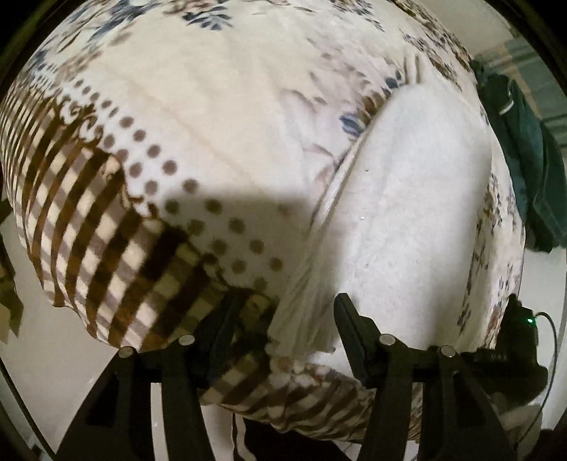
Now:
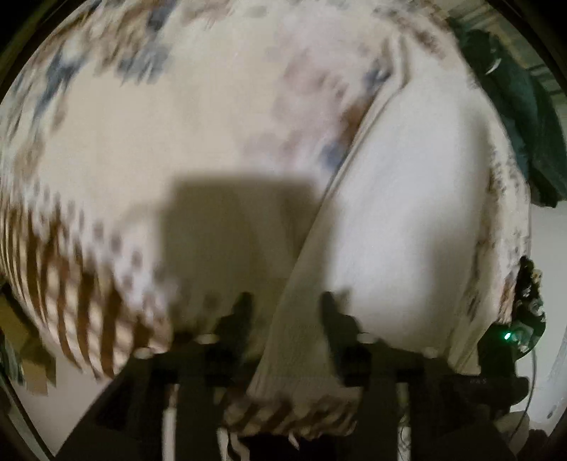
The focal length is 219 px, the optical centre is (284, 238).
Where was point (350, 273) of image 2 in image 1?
[379, 193]
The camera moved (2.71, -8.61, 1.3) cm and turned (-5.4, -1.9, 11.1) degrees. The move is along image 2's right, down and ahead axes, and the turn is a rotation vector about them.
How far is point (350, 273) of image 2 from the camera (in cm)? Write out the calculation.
Same point in image 1: (379, 193)
Lens distortion: too large to triangulate
Depth by eye ≈ 13.7 cm
